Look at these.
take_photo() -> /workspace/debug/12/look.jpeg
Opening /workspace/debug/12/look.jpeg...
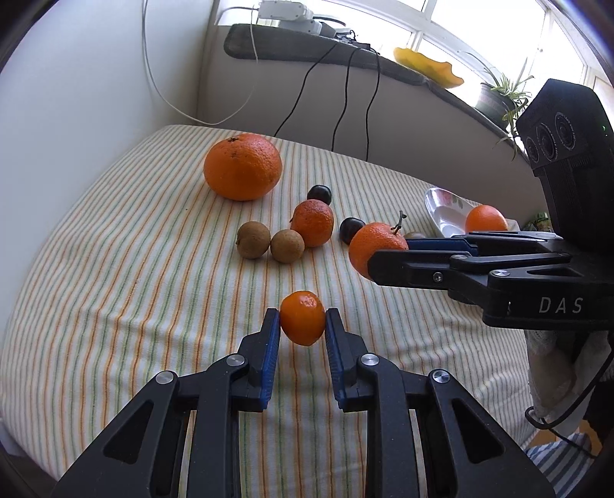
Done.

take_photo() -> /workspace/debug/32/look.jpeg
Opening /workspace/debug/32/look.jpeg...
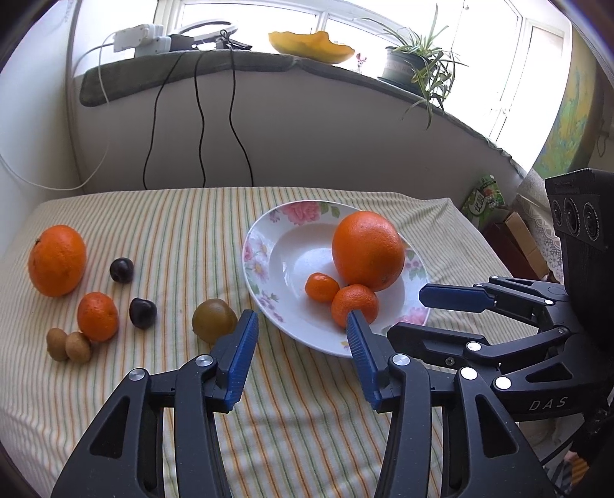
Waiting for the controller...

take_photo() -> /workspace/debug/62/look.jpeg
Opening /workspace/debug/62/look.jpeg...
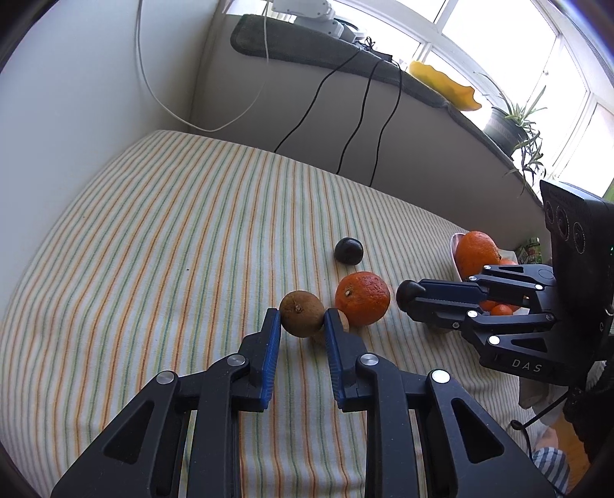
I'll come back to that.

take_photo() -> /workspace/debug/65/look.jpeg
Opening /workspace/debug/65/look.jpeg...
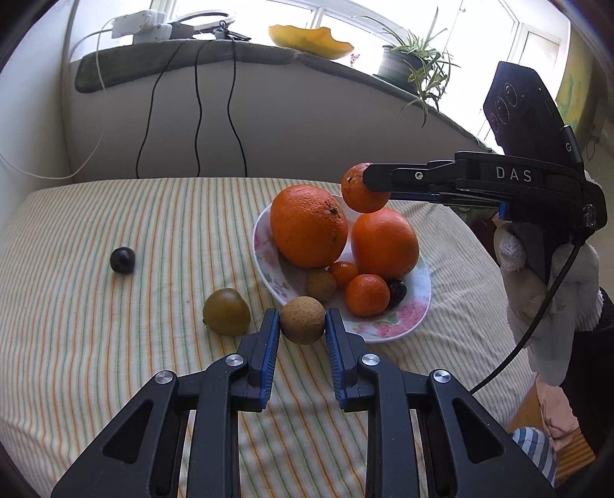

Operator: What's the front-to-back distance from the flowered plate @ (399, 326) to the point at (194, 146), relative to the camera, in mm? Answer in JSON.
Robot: {"value_mm": 194}
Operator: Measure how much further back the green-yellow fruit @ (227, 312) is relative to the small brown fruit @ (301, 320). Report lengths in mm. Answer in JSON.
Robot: {"value_mm": 36}
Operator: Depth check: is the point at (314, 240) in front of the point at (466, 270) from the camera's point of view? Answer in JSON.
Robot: {"value": true}
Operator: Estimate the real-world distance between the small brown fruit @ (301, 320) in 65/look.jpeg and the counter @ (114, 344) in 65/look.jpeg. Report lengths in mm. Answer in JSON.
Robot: {"value_mm": 139}
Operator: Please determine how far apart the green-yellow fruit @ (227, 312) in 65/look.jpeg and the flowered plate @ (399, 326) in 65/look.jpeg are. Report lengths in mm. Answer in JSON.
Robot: {"value_mm": 129}
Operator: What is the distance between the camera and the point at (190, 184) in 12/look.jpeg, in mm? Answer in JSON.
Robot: {"value_mm": 210}
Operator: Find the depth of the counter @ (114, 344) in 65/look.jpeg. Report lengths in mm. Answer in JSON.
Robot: {"value_mm": 120}
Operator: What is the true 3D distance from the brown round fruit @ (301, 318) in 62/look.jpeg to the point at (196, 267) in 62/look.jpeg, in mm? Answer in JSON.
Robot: {"value_mm": 81}
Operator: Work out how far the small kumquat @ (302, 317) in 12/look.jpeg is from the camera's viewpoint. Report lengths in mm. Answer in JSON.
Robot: {"value_mm": 111}
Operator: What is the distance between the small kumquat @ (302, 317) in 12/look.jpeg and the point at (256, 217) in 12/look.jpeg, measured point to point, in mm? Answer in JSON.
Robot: {"value_mm": 117}
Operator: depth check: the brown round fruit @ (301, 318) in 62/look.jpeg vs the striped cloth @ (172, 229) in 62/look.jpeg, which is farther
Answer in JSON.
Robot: {"value": "striped cloth"}
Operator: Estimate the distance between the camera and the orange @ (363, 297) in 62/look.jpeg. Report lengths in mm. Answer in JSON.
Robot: {"value_mm": 142}
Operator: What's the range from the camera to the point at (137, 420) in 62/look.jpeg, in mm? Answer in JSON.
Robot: {"value_mm": 43}
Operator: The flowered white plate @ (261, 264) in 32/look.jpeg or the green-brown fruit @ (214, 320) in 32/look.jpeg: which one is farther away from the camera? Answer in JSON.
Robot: {"value": "flowered white plate"}
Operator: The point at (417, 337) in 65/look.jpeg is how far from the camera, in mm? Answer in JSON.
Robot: {"value_mm": 193}
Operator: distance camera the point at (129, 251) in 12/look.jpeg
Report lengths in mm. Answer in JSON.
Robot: {"value_mm": 142}
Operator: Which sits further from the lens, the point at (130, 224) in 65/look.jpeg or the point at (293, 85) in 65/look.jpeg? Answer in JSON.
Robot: {"value": "point at (293, 85) in 65/look.jpeg"}
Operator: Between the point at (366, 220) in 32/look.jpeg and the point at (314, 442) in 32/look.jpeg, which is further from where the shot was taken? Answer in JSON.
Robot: {"value": "point at (366, 220) in 32/look.jpeg"}
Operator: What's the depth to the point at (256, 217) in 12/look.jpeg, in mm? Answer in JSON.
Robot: {"value_mm": 202}
